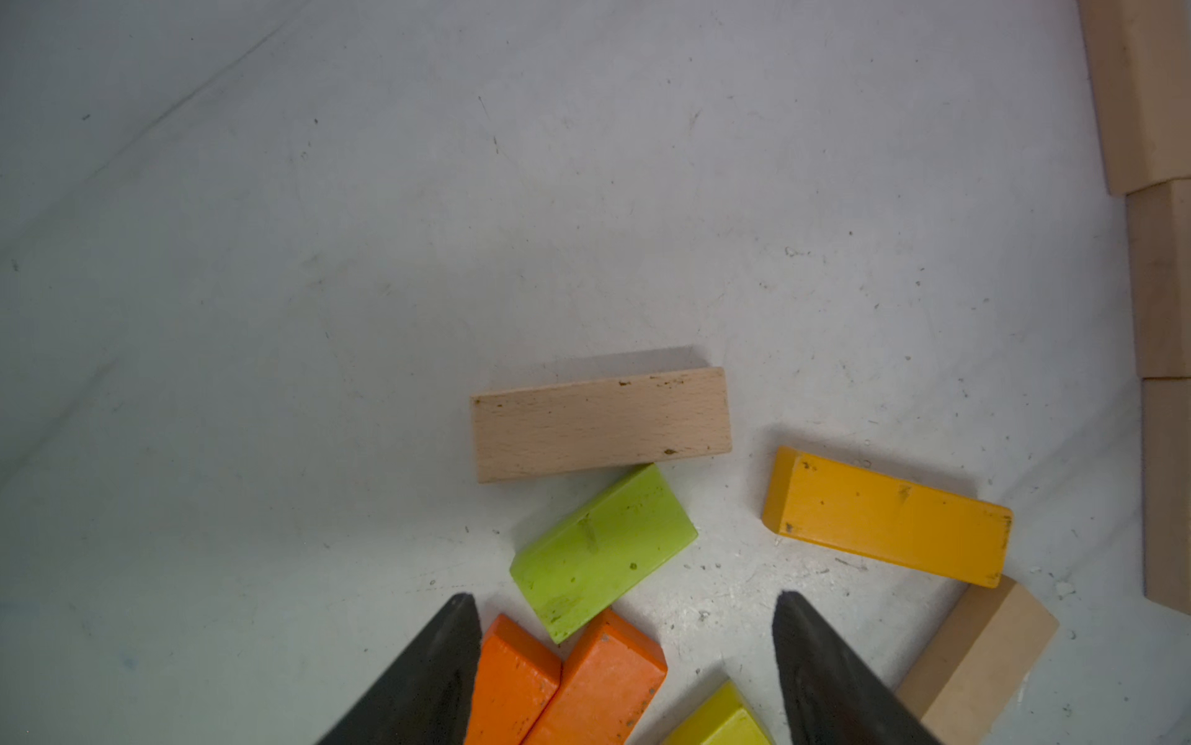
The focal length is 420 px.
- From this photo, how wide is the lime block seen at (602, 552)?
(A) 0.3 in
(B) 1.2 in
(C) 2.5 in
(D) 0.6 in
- B
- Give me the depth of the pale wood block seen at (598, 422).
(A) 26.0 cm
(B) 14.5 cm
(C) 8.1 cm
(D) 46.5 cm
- B
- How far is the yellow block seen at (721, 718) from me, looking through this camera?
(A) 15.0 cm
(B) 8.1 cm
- A
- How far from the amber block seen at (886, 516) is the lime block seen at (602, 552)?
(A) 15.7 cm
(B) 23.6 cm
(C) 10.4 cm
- C
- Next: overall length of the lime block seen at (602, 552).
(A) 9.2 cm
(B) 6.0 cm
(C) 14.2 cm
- B
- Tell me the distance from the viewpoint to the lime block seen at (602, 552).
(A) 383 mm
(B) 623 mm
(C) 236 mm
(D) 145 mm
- D
